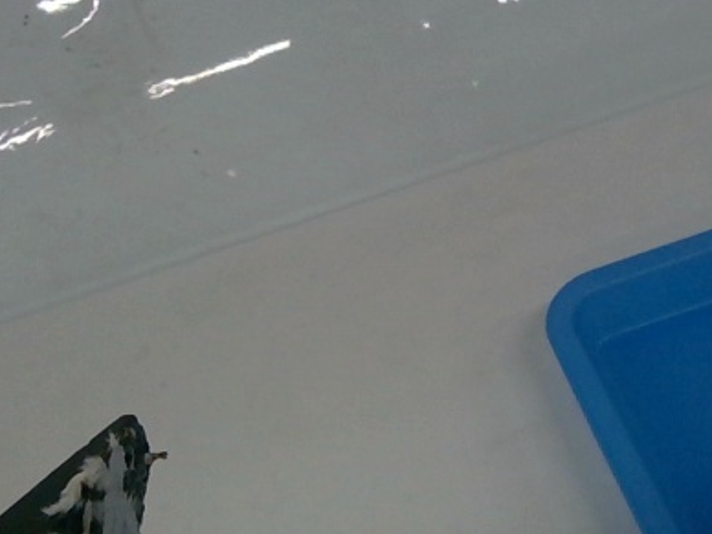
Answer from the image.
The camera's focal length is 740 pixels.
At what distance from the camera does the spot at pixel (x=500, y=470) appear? Roughly 34.9 cm.
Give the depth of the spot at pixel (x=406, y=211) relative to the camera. Roughly 50.9 cm.
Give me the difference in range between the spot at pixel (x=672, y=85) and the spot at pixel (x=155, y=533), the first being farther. Roughly 13.7 cm.
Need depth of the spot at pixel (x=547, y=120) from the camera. Roughly 52.5 cm.
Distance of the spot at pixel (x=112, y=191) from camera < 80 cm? Yep.
